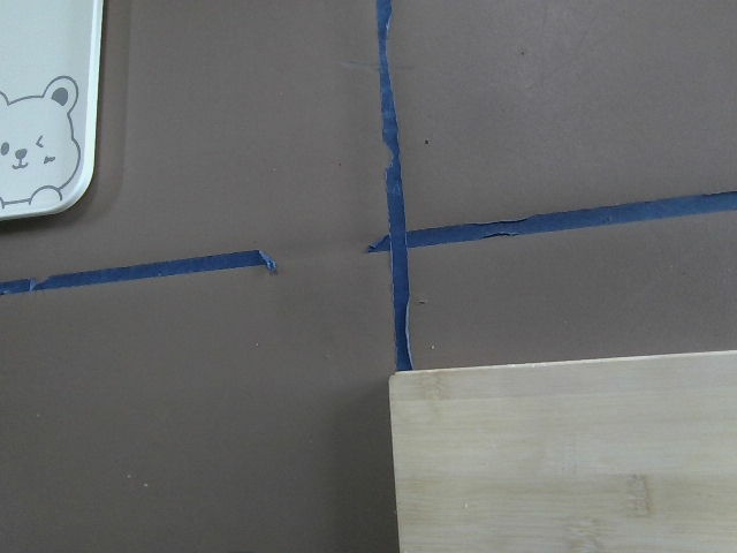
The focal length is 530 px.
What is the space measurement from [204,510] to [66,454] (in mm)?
111

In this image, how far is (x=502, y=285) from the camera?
11.54 inches

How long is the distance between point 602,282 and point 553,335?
0.038 metres

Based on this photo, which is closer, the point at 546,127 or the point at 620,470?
the point at 620,470

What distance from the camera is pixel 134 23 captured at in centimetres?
39.6

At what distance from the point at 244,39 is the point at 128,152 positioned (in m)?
0.114

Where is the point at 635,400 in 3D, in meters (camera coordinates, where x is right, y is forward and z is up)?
(0.127, 0.255, -0.060)

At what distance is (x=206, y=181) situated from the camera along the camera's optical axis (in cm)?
35.7

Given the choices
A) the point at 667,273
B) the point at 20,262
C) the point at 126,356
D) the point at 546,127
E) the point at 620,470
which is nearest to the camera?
the point at 620,470

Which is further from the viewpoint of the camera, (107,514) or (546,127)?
(107,514)

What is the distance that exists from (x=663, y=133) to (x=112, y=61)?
1.233 ft

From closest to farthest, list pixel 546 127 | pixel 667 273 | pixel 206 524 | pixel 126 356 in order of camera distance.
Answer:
pixel 667 273 < pixel 546 127 < pixel 206 524 < pixel 126 356

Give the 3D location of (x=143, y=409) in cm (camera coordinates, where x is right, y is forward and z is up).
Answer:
(-14.7, 34.5, -8.7)

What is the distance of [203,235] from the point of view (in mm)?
351

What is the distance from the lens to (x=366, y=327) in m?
0.311

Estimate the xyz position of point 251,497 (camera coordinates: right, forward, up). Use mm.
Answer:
(-70, 315, -132)

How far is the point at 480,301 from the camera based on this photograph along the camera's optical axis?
29.5cm

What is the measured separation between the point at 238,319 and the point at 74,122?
20.4 centimetres

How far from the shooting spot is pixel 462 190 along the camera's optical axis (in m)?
0.307

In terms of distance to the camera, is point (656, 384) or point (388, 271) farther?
point (388, 271)

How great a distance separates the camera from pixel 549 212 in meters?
0.292

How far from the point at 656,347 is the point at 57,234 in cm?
39.5

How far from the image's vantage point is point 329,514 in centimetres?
30.0
